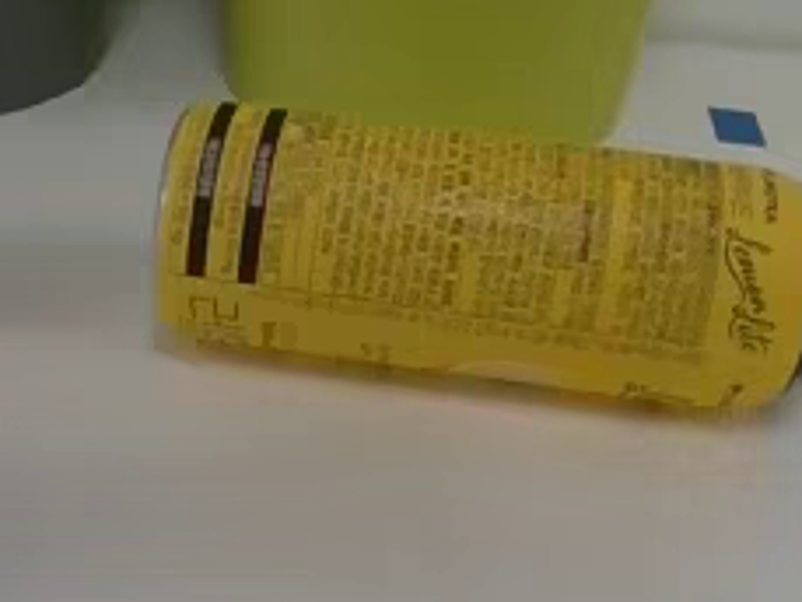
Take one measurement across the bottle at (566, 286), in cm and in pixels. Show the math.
Real span ≈ 5.9 cm
Edges: (554, 386), (582, 153)
Apparent span = √((582 − 554)² + (386 − 153)²) = 235 px
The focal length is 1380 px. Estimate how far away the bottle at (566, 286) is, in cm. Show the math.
Depth = focal length × real span / apparent span = 1380 × 5.9 / 235 = 34.6 cm
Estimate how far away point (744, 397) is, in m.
0.346
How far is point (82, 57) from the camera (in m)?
0.541
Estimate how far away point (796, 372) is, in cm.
34.1
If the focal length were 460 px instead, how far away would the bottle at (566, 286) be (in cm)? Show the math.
Depth = focal length × real span / apparent span = 460 × 5.9 / 235 = 11.5 cm
